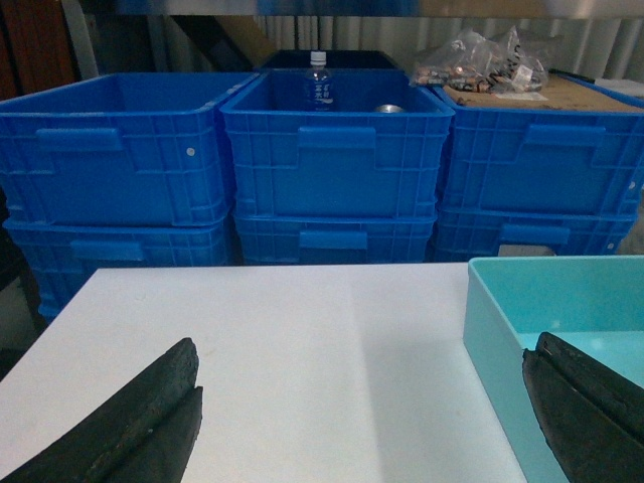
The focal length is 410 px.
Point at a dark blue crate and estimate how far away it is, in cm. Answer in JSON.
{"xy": [510, 160], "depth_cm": 60.6}
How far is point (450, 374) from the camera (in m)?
0.418
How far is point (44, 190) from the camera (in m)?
0.556
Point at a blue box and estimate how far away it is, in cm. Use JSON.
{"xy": [354, 161], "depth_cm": 57.1}
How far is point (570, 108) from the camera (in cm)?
65.9
